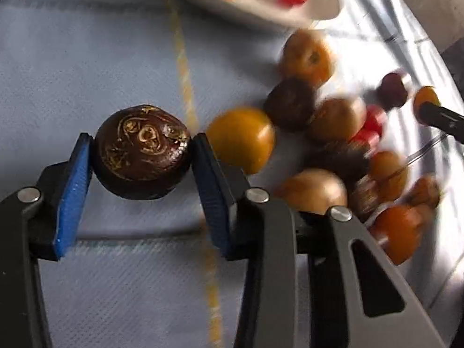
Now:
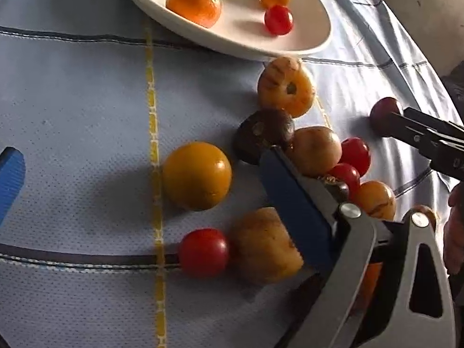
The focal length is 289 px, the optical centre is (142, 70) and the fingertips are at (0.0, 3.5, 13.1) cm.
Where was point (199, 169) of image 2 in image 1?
[246, 136]
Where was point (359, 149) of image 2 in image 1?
[376, 118]
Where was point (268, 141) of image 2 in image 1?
[299, 109]
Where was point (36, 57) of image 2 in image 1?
[58, 28]
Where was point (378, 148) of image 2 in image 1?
[388, 118]
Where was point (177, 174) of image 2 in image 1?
[224, 141]
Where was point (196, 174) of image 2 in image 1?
[244, 140]
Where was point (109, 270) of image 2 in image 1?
[159, 244]
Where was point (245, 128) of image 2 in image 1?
[274, 96]
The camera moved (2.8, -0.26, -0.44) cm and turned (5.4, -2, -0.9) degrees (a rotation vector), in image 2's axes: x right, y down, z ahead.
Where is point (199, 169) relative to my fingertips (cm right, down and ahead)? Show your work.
Match in image 1: (246, 136)
Lens distortion: small
Without the rotation = (246, 136) rotated by (-5.4, 2, 0.9) degrees = (259, 168)
Parallax in x = 259 - 199 = 60 px
Pixels from centre = 259 - 142 = 117 px
Depth = (focal length * move right - pixels from centre * move ahead) / parallax = (289 * 2.8 - 117 * (-0.44)) / 60 = (809.2 - (-51.48)) / 60 = 860.68 / 60 = 14.3 cm
Right of the camera: about 3.0 cm
Down from the camera: about 5.2 cm
Offset = (right, down, depth) - fingertips = (3.0, 5.2, 14.3) - (0.0, 3.5, 13.1) = (3.0, 1.7, 1.2) cm
Is that point where the fingertips would close? no
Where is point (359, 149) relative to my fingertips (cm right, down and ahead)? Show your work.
Match in image 1: (376, 118)
Lens distortion: too large to triangulate
Estimated depth: about 16.5 cm
Right of the camera: about 16.3 cm
Down from the camera: about 5.9 cm
Offset = (right, down, depth) - fingertips = (16.3, 5.9, 16.5) - (0.0, 3.5, 13.1) = (16.3, 2.4, 3.4) cm
Is that point where the fingertips would close? no
